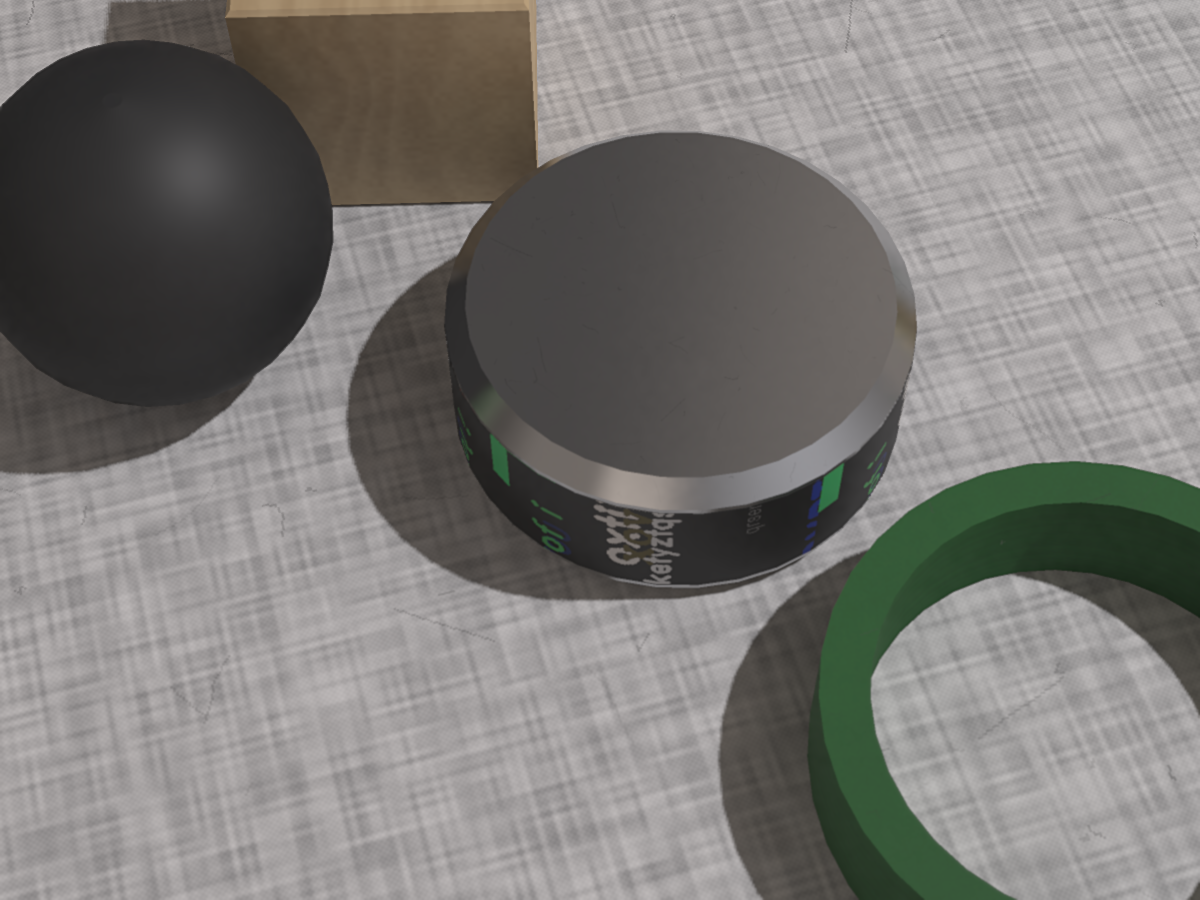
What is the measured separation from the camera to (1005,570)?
36.6cm

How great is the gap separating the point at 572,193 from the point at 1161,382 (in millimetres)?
121

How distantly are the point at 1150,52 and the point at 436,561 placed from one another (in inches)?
7.72

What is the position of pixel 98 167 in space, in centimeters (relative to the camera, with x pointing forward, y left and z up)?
(33.7, 8.4, 4.7)

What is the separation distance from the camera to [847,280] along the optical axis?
14.17 inches

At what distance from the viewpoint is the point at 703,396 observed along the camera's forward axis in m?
0.347

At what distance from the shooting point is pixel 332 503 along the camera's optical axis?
0.377 meters

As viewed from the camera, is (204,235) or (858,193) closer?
(204,235)

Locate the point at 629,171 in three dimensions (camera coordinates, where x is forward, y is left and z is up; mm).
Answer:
(374, -5, 52)

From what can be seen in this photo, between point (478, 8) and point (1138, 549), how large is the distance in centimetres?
15.4

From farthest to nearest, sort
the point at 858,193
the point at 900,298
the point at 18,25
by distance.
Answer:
the point at 18,25 → the point at 858,193 → the point at 900,298

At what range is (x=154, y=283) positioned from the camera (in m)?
0.340

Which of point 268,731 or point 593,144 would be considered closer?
point 268,731

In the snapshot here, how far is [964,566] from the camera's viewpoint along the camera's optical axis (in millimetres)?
358

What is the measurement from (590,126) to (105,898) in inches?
7.41

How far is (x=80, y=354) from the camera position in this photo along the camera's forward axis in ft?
1.145

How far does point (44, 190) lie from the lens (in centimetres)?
33.9

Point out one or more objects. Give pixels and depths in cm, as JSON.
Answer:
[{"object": "ball", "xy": [156, 223], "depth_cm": 33.8}, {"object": "can", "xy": [679, 356], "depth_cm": 35.1}]
